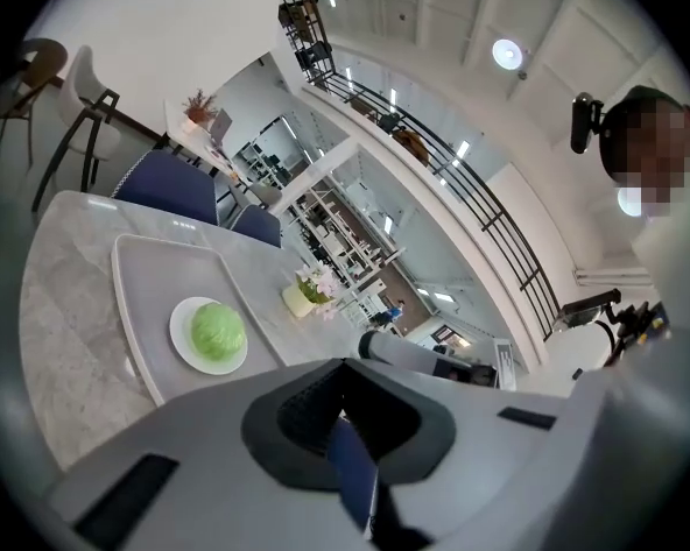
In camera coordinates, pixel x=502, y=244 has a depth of 8.2 feet.
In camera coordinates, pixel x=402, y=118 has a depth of 9.3 feet.
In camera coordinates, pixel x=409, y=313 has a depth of 16.9 feet.
